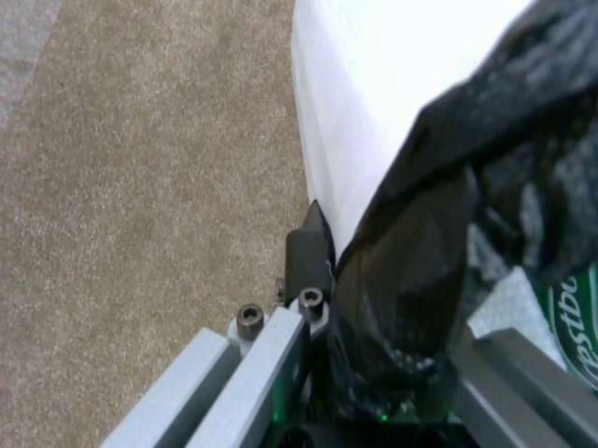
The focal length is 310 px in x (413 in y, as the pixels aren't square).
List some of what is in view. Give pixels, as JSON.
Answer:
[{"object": "white bin wall", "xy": [374, 93]}]

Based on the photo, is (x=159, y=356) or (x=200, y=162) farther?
(x=200, y=162)

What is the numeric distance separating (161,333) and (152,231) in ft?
0.248

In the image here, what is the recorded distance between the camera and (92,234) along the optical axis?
281mm

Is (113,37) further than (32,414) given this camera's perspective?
Yes

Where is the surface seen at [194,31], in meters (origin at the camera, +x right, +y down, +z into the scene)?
(-0.114, -0.159, 0.338)

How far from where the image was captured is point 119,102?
30.1 centimetres

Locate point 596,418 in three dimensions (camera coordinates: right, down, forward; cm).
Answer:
(6.2, 3.0, 6.2)

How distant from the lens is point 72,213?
27.7cm

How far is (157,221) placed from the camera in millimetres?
305

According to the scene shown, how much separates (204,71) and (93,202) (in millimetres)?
152

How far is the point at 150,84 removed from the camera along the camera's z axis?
31.4cm

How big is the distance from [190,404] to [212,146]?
0.959 ft

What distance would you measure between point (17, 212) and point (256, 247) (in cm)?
21.6

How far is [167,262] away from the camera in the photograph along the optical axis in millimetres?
306

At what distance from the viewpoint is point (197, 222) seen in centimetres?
32.1

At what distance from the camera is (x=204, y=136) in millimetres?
332
